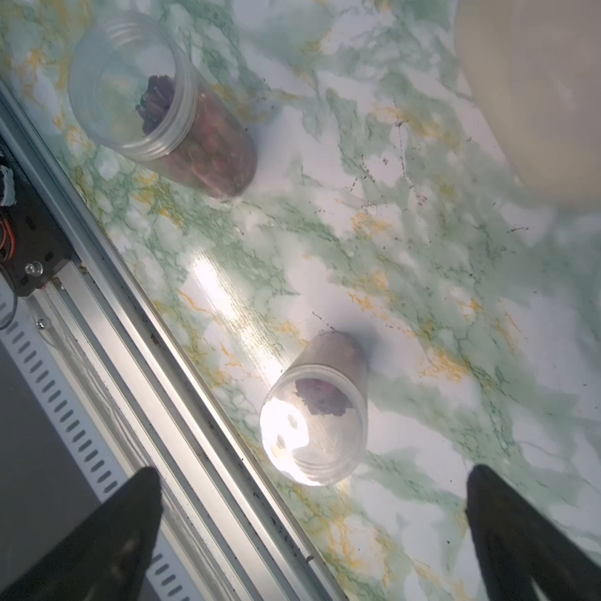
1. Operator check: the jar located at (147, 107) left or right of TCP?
left
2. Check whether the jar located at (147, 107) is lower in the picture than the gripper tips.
no
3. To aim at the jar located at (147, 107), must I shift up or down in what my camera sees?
up
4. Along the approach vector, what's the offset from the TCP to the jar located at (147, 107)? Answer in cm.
13.8 cm
